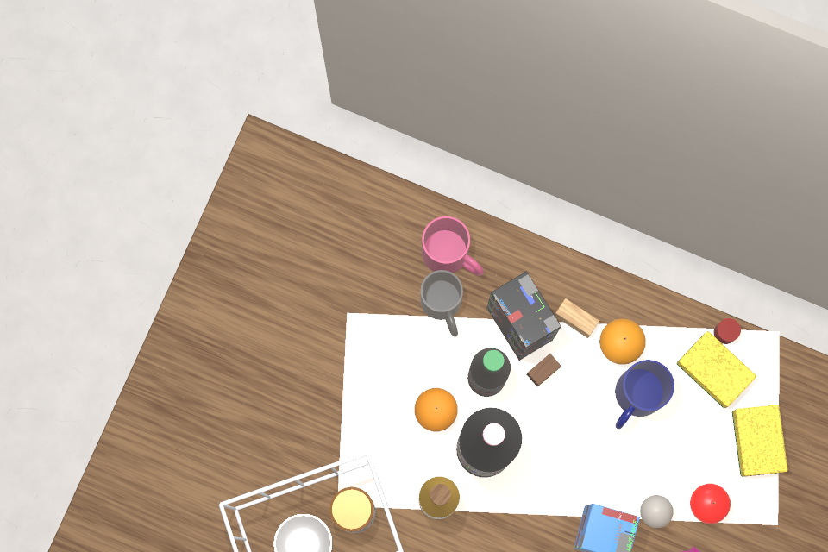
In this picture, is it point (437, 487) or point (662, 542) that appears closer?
point (437, 487)

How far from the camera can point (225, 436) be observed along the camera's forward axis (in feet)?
8.659

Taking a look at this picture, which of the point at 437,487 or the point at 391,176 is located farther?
the point at 391,176

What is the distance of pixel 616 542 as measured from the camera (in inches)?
98.12

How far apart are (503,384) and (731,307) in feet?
3.666

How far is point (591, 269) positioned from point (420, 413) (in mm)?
363

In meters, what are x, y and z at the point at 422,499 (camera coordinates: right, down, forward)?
(0.012, 0.329, 2.475)

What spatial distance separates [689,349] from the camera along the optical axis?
2.636m

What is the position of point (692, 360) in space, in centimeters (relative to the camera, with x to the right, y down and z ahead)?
(43.4, 13.1, 262.6)

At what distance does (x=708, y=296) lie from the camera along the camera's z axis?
3519 mm

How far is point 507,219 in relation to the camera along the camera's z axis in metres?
3.546

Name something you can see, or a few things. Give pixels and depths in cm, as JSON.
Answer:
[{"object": "ball", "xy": [656, 511], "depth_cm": 257.0}, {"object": "mug", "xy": [442, 297], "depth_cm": 267.2}]

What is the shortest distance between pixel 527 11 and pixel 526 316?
1.507 feet

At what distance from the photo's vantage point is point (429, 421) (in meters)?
2.587

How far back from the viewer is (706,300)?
351.8 cm

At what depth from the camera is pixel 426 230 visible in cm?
260.0

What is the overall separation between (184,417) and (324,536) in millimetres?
291
